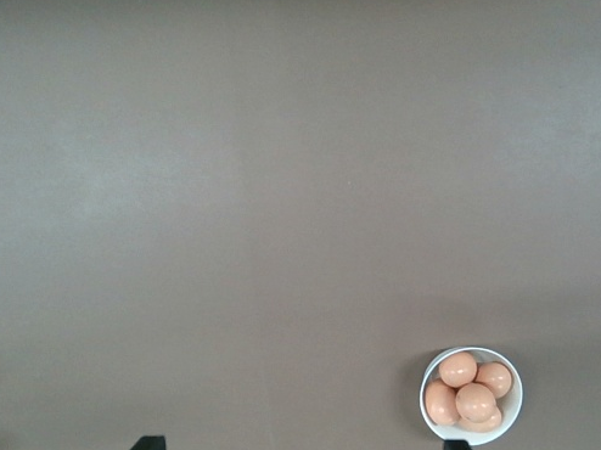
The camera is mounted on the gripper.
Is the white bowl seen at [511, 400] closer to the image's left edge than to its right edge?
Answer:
no
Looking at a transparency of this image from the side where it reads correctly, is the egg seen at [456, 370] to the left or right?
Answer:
right
